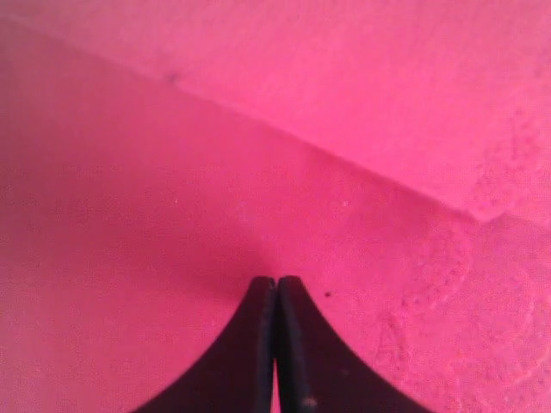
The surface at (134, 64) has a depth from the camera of 4.8 inches.
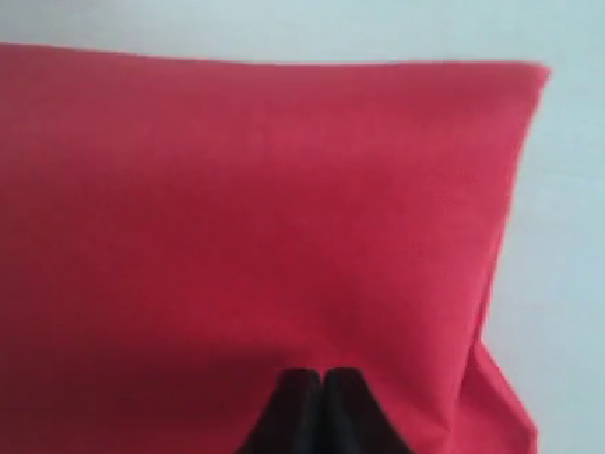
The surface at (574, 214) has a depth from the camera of 6.0 inches.
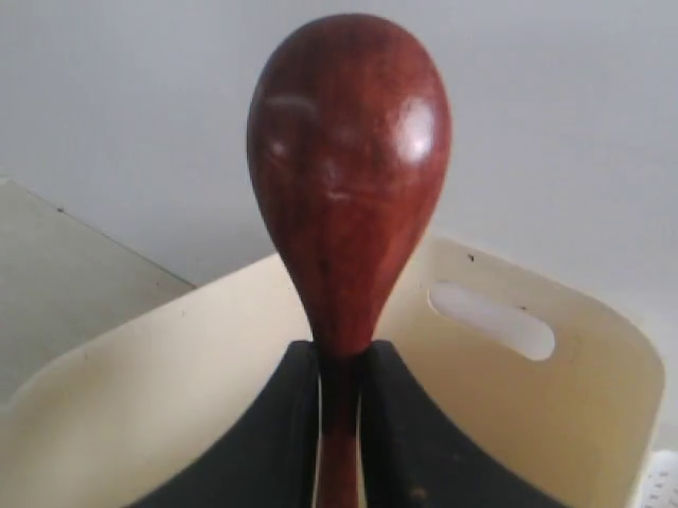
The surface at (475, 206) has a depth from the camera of 11.5 inches.
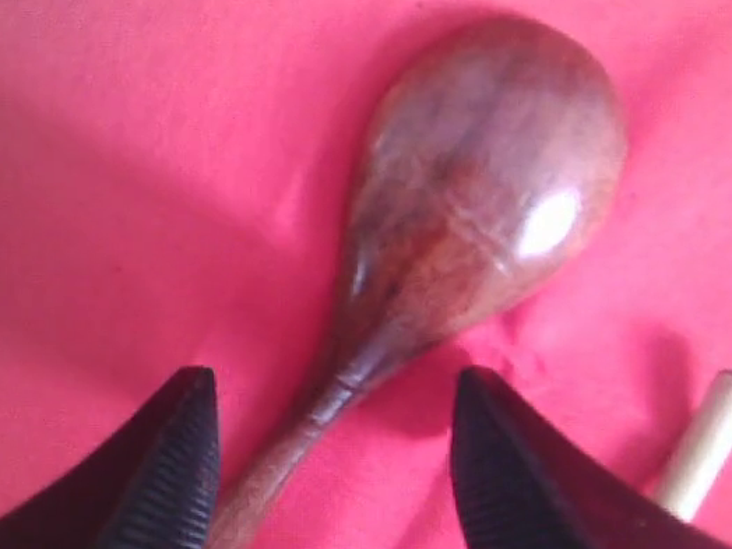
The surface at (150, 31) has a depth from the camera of 4.4 inches.
